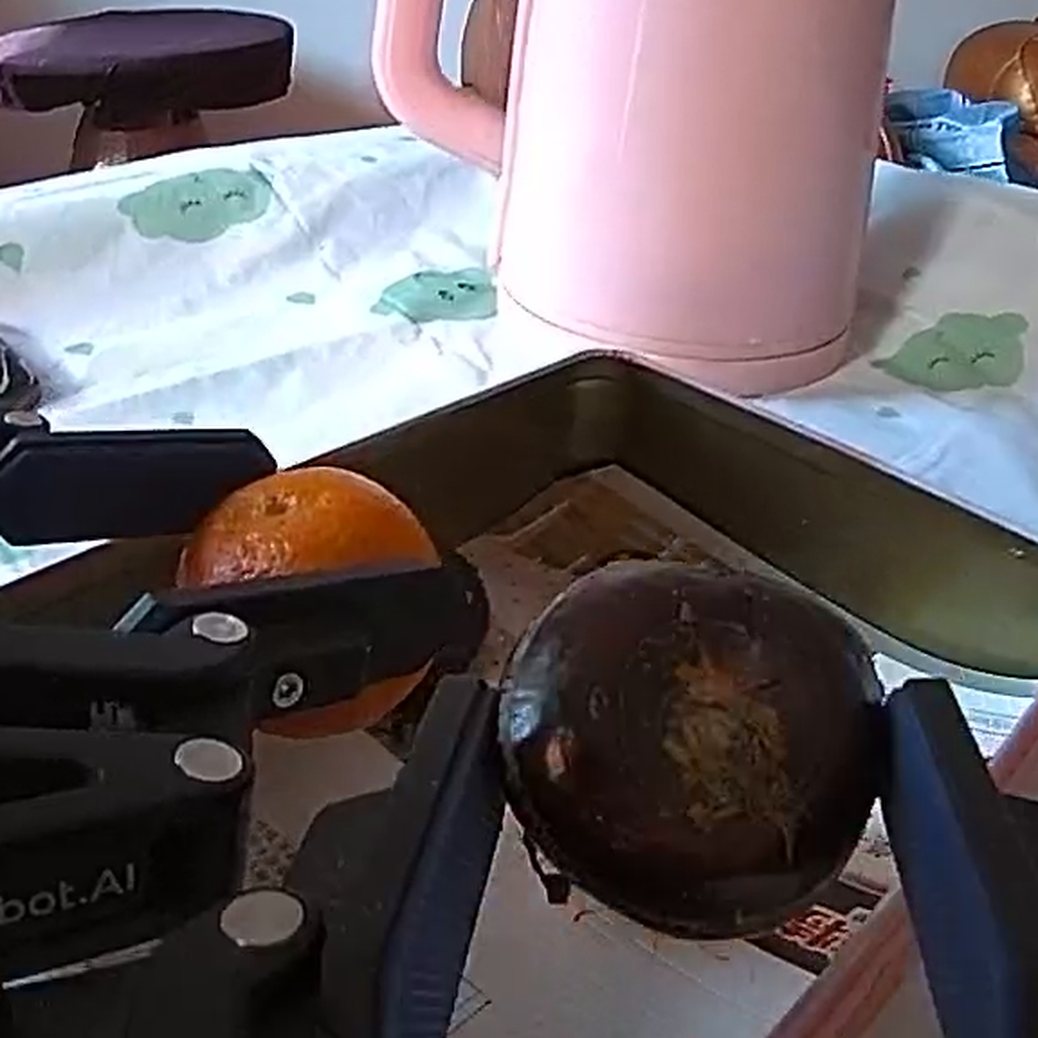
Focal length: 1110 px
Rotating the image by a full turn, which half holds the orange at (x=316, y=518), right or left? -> left
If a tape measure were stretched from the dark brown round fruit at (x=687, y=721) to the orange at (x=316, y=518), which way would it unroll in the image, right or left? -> left
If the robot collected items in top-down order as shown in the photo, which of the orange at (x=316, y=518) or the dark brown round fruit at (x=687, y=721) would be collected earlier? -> the orange
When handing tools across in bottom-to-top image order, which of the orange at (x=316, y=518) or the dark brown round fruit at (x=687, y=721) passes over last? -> the orange
